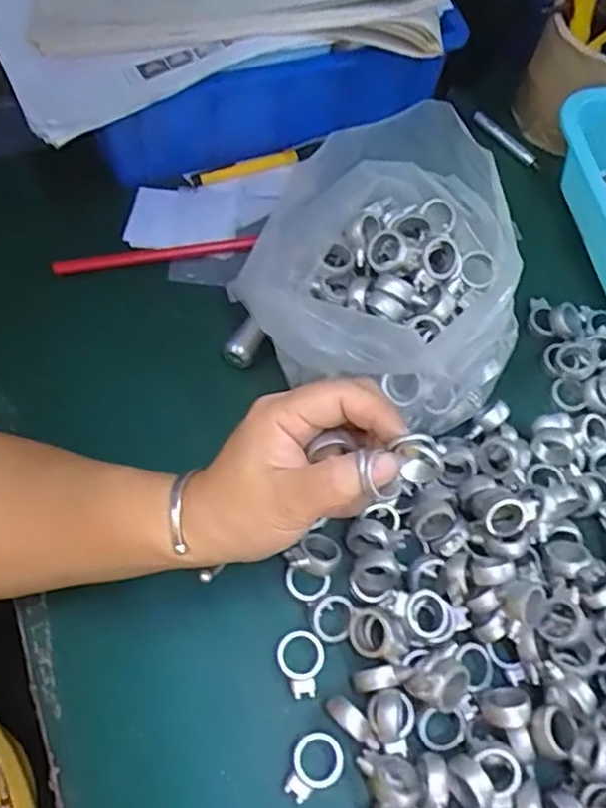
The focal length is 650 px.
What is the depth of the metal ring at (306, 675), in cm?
36.4
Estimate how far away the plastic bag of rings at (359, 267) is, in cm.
42.5
